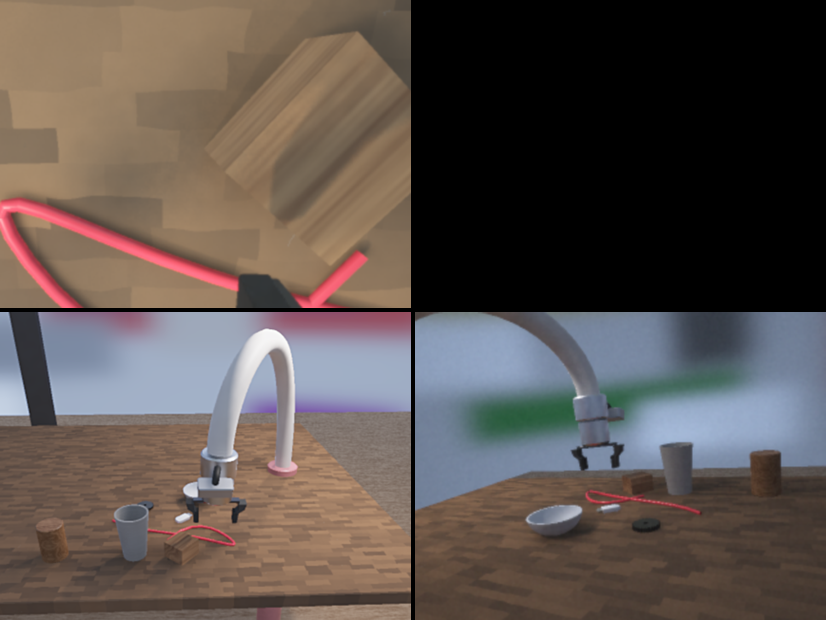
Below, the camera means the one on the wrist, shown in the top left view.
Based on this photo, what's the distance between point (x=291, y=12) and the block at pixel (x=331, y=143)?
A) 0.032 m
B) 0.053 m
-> B) 0.053 m
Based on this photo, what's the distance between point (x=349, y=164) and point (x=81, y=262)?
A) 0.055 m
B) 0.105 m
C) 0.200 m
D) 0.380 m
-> B) 0.105 m
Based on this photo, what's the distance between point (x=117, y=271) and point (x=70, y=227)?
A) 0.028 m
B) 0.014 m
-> A) 0.028 m
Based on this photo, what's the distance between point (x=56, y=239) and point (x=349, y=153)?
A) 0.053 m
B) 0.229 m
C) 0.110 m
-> C) 0.110 m
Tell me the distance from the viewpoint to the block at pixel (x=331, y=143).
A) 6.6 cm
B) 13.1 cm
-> B) 13.1 cm
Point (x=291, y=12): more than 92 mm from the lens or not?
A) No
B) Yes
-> B) Yes
